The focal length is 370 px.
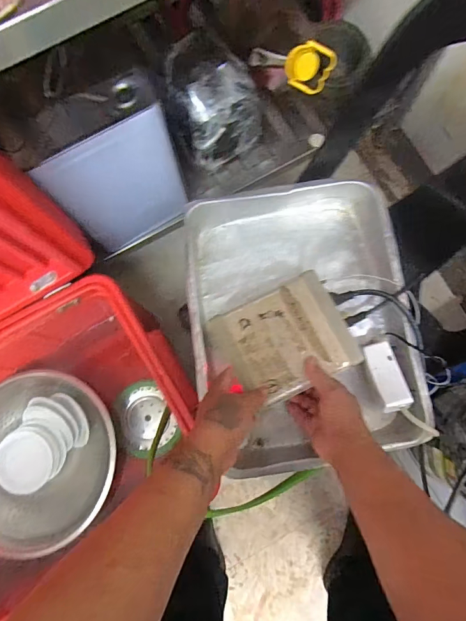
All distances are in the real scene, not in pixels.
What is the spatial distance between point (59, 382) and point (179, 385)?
353 millimetres

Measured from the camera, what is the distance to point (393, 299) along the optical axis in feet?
1.791

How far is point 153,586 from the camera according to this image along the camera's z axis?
284 millimetres

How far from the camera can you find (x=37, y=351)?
2.711ft

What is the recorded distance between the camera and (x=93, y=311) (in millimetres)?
857

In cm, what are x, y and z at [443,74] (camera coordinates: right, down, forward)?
(45.6, -50.9, 80.3)

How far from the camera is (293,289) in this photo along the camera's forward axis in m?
0.540

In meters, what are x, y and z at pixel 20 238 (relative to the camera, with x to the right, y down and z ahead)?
(-0.295, -0.100, 0.516)

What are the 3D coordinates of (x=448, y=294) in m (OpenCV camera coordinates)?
(0.587, -0.044, 1.013)

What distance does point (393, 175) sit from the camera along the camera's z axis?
1.061m

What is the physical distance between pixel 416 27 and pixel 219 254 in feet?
2.193

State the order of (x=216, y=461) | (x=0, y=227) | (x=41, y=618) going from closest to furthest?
1. (x=41, y=618)
2. (x=216, y=461)
3. (x=0, y=227)

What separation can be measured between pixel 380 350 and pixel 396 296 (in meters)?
0.085

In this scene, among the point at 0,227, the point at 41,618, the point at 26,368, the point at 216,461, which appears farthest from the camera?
the point at 26,368

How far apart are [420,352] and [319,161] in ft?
2.116

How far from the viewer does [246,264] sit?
0.625 meters

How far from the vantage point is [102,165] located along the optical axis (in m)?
0.704

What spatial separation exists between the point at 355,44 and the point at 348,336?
28.45 inches

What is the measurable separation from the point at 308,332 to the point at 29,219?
0.404m

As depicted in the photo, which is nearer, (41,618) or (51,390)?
(41,618)

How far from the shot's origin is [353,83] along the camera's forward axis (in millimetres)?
891

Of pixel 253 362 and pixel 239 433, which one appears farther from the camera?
pixel 253 362

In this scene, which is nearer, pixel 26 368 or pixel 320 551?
pixel 26 368
